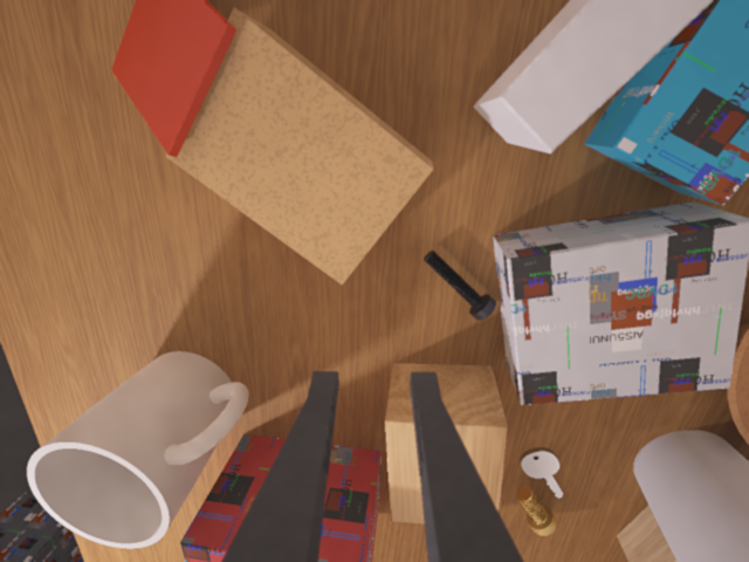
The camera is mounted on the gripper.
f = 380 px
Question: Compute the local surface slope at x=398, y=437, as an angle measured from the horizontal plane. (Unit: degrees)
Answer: 0

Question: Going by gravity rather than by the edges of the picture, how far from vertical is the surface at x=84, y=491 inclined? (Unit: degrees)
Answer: 2

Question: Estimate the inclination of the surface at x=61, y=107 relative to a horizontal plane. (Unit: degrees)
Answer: 0

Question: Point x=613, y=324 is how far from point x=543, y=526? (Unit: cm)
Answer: 17.3

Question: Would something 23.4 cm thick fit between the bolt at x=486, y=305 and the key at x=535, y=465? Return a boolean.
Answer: False

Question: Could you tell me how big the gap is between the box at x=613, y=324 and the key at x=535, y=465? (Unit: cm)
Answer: 7.1

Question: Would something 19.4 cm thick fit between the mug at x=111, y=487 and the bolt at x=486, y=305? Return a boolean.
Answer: False

